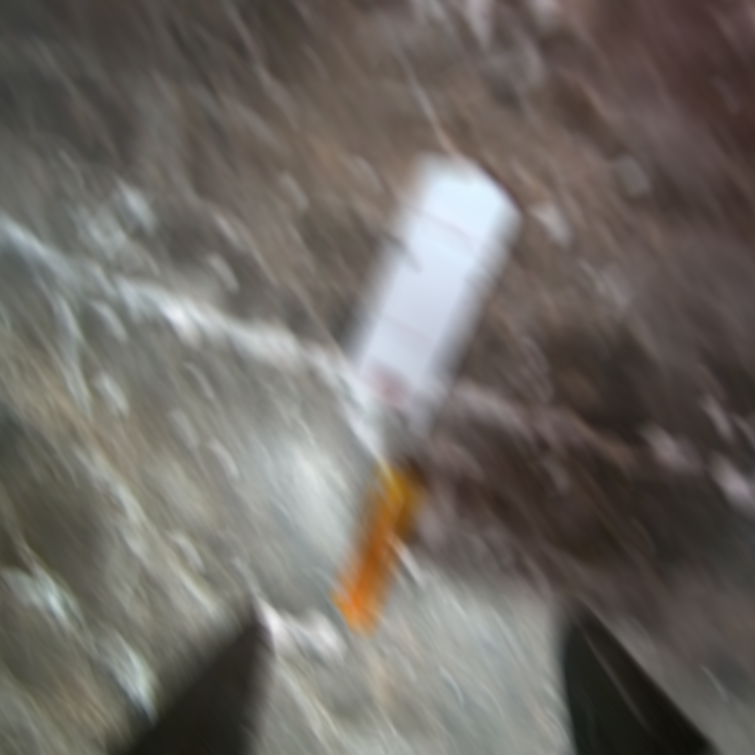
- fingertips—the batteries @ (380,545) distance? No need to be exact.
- Roughly 26 mm.
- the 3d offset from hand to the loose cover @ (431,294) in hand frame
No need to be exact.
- 8 mm to the right; 58 mm up; 49 mm forward.
